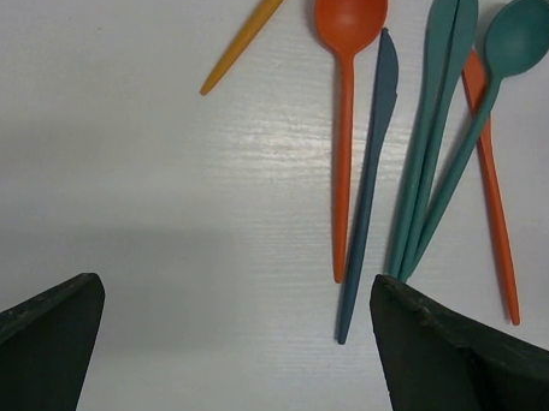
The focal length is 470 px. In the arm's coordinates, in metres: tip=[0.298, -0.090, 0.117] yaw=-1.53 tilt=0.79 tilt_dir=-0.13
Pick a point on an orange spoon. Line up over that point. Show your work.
Orange spoon: at (352, 3)
Going straight down, the gripper lands at: (207, 238)
Offset right in the picture ≈ 0.078 m
Offset up in the picture ≈ 0.128 m
Picture right, in the arm's axes = (cos(yaw), sin(yaw)) = (cos(-1.53), sin(-1.53)) = (0.041, -0.999)
Picture up, in the arm's axes = (-sin(yaw), cos(yaw)) = (0.999, 0.041)
Move = offset right × picture right + offset up × picture up = 0.078 × (0.041, -0.999) + 0.128 × (0.999, 0.041) = (0.131, -0.073) m
Goal = tip + move = (0.298, -0.090) + (0.131, -0.073) = (0.429, -0.163) m
Distance to move = √(0.131² + (-0.073)²) = 0.150 m
Lined up already (within 0.02 m)? 0.150 ≥ 0.02, so no
